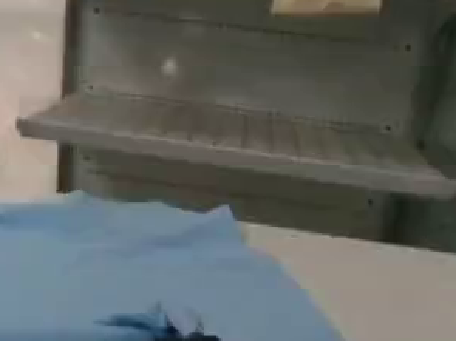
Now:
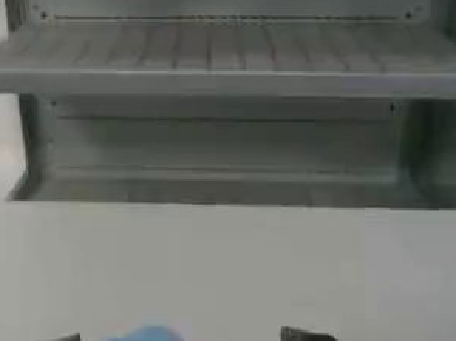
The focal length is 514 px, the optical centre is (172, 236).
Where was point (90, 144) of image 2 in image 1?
[112, 197]
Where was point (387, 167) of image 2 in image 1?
hidden
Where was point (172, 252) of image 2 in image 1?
[157, 229]
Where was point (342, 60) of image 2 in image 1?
[323, 153]
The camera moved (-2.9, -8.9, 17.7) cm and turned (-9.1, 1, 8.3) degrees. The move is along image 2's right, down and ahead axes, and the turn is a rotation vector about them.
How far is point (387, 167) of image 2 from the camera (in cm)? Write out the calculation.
In image 1: hidden, so can't triangulate
Depth ≈ 123.5 cm
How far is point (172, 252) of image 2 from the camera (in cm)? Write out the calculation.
In image 1: (157, 229)
Lens distortion: small
Corrected for the turn = (157, 229) rotated by (9.1, -1, -8.3) degrees = (141, 150)
Shift in y = 150 − 252 = -102 px
Pixels from centre = 150 − 236 = -86 px
Depth = (focal length × move down − pixels from centre × move ahead) ÷ shift = (514 × (-8.9) − (-86) × 17.7) ÷ (-102) = (-4574.6 − (-1522.2)) ÷ (-102) = -3052.4 ÷ (-102) = 29.9 cm
